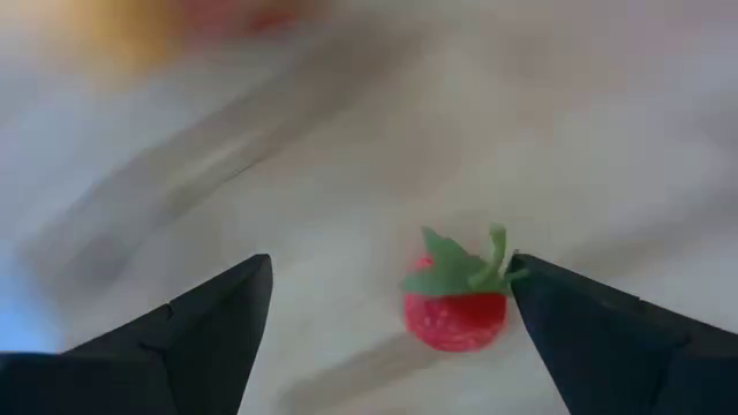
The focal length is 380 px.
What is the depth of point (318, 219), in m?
0.13
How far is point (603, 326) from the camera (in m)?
0.07
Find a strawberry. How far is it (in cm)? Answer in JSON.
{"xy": [454, 286], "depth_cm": 12.6}
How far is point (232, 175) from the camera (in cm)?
12.7
